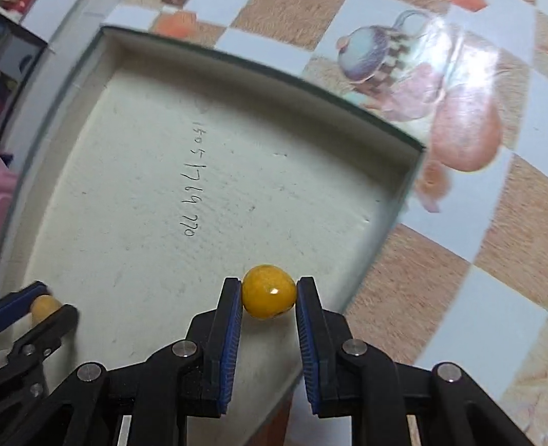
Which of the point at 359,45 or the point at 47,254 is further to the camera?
the point at 47,254

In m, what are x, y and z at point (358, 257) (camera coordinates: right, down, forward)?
(0.041, 0.017, 0.149)

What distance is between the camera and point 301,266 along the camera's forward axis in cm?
15.3

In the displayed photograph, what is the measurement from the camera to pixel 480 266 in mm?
136

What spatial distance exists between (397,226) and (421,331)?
5.5cm

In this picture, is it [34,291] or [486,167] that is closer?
[486,167]

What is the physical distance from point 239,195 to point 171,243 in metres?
0.05

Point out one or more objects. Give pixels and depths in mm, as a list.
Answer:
- smooth yellow fruit [268,291]: 118 mm

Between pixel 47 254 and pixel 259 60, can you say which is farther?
pixel 47 254

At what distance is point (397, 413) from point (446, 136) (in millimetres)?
141

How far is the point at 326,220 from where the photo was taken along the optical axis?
15.2cm

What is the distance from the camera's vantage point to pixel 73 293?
0.600ft

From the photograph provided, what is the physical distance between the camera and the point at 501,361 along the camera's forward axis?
0.13 m

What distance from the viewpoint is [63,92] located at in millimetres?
164

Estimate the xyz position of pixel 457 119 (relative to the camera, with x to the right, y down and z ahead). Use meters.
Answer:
(0.100, -0.055, 0.143)

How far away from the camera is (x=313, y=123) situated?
6.08 inches

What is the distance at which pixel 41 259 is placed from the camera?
0.20 meters

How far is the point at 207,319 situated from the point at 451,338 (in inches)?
4.84
